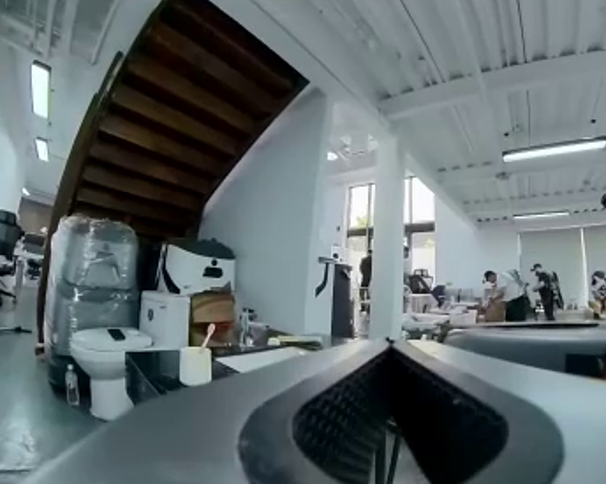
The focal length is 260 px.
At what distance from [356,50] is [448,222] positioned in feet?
11.874

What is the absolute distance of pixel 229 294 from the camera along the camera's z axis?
2.006 metres

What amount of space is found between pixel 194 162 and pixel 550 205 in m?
4.954

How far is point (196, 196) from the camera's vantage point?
9.837 ft

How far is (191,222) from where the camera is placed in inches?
125.72

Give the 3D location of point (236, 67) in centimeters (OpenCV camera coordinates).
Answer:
(-60.4, -135.8, 193.5)

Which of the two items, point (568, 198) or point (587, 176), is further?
point (568, 198)

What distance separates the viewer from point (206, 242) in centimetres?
216.9

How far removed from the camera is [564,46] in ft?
3.353

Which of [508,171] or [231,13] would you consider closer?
[231,13]

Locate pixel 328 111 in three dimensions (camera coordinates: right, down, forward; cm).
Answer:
(17.0, -107.8, 206.2)

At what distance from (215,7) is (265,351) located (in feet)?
7.041

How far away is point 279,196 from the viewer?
2215 mm

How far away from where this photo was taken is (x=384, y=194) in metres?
2.508

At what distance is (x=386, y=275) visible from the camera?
2379mm

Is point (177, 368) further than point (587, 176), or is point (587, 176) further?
point (587, 176)

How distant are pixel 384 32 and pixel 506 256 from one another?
403.8 centimetres

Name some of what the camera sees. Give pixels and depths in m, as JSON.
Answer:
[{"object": "cup", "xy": [192, 365], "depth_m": 0.740}]
